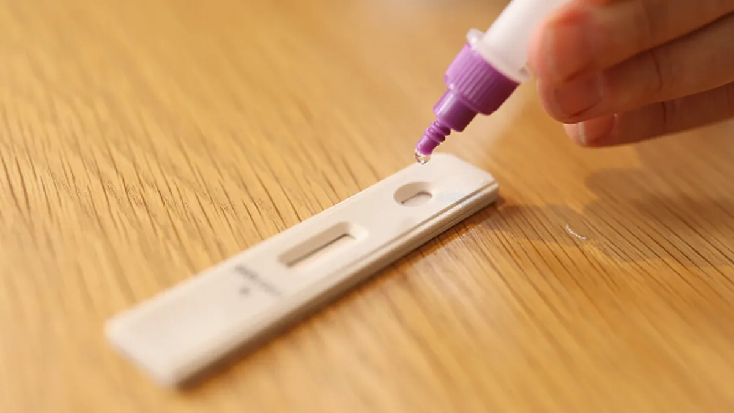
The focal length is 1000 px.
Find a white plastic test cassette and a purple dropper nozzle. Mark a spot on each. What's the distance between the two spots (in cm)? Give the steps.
White plastic test cassette: at (296, 268), depth ~ 15.1 cm
Purple dropper nozzle: at (463, 98), depth ~ 16.1 cm
Offset in the image plane ~ 3.8 cm
Depth offset = 16.1 - 15.1 = 1.0 cm
Straight-line distance = sqrt(offset in the image plane**2 + depth offset**2) = sqrt(3.8**2 + 1.0**2) = 3.9 cm
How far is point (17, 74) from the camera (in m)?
0.20
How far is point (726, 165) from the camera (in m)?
0.19
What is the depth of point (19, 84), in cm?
19.9
